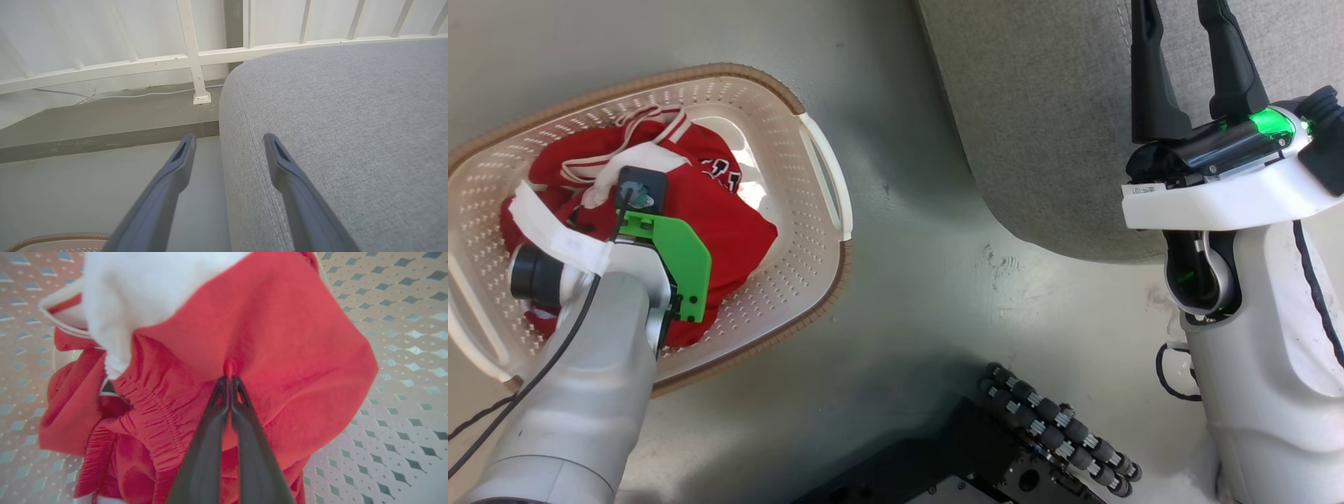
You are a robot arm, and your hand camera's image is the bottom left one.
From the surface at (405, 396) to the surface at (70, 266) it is 0.23 meters.
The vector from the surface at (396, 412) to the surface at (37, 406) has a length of 0.25 meters.
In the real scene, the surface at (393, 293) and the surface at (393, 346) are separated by 0.04 meters, point to point.
